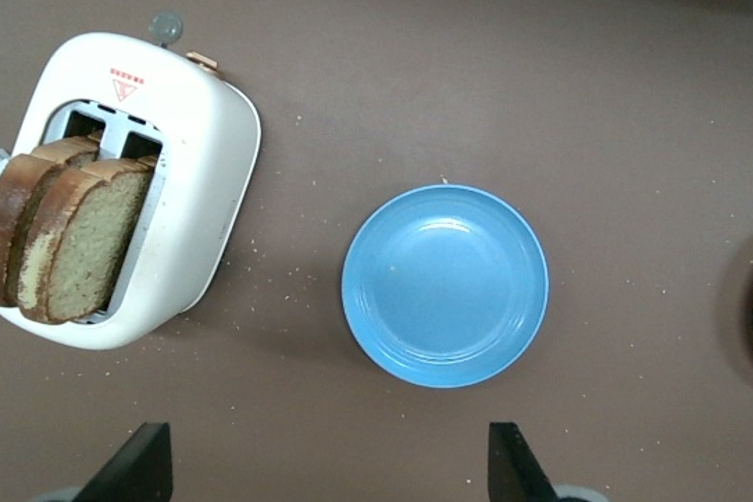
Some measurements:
<question>Relative to the hand, does the blue plate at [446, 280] fall on the left or right?</question>
<answer>right</answer>
<question>Relative to the hand, does the toaster fall on the left or right?</question>
<answer>left</answer>
<question>Relative to the hand, does the bread slice at [85, 220] fall on the left or right?</question>
<answer>left</answer>
<question>Robot, how far up or down in your own frame do you need to shift to line up with the toaster (centimeters)?</question>
<answer>up: 13.0</answer>
<question>What is the forward (approach-axis) distance from the jaw tips to the bread slice at [85, 220] (centimeters)? Number only.</question>
<answer>16.0</answer>
<question>How far must I push the gripper forward so the fingertips line up with the blue plate (centimeters)? Number only.</question>
<answer>36.8</answer>
